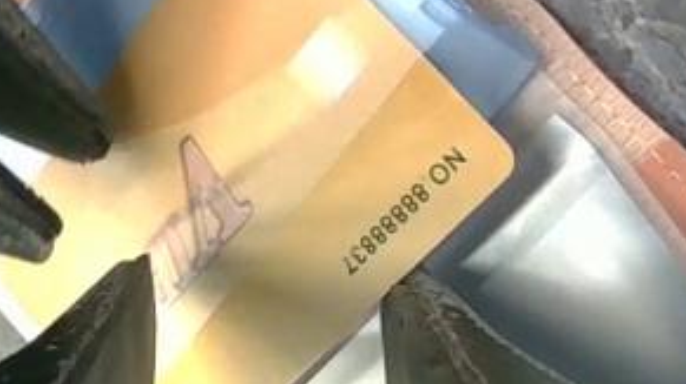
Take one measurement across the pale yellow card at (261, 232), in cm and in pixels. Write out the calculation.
Real span ≈ 5.3 cm
Endpoints: (109, 80), (357, 328)
Span in pixels = √((357 − 109)² + (328 − 80)²) = 351 px
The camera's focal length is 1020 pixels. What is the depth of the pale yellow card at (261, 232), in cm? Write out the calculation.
Distance = focal length × real span ÷ span in pixels = 1020 × 5.3 ÷ 351 = 15.4 cm
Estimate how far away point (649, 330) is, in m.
0.14
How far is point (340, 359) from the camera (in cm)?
16.1
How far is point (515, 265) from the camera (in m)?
0.14
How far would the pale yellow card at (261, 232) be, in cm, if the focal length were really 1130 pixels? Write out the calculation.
Distance = focal length × real span ÷ span in pixels = 1130 × 5.3 ÷ 351 = 17.1 cm
